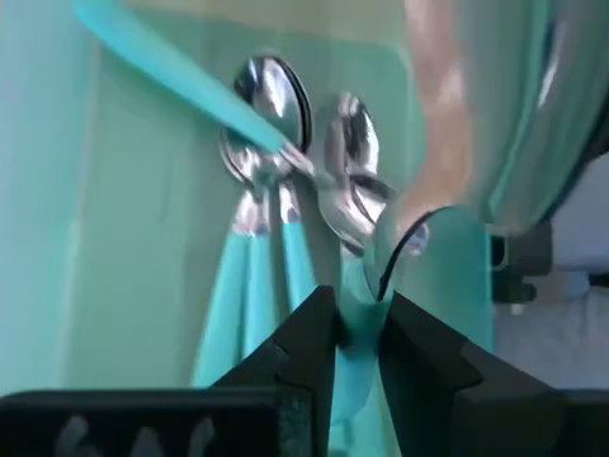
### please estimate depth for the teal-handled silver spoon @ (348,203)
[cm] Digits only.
19.4

